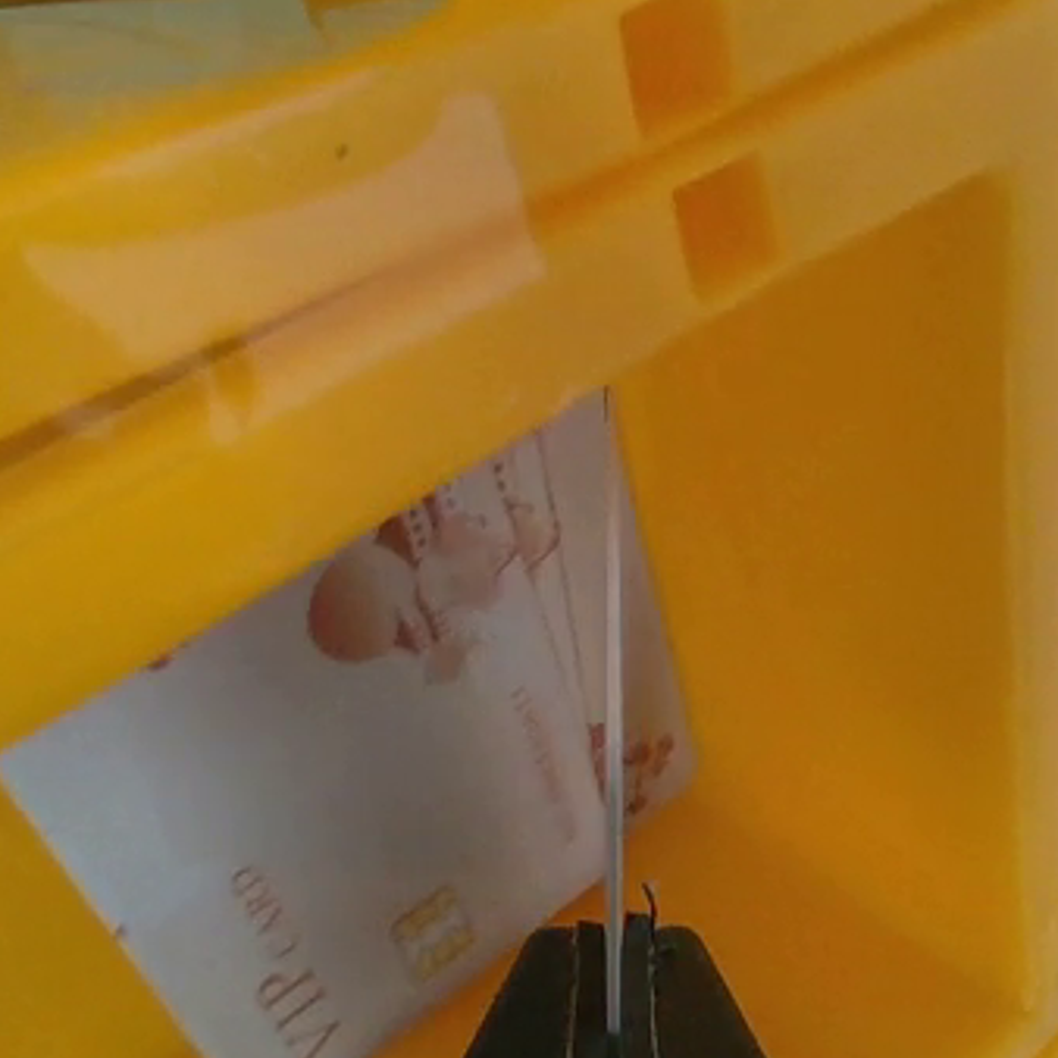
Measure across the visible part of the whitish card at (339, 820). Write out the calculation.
Physical span: about 5.4 cm
Opposite edges: (127, 949), (567, 684)
Apparent span = sqrt((567 - 127)^2 + (949 - 684)^2) = 514 px
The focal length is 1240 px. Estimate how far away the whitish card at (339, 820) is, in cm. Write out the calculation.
Depth = focal length * physical span / apparent span = 1240 * 5.4 / 514 = 13.0 cm
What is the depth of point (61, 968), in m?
0.145
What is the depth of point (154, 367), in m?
0.054
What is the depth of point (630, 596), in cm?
14.6
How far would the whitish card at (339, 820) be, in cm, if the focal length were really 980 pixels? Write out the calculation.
Depth = focal length * physical span / apparent span = 980 * 5.4 / 514 = 10.3 cm
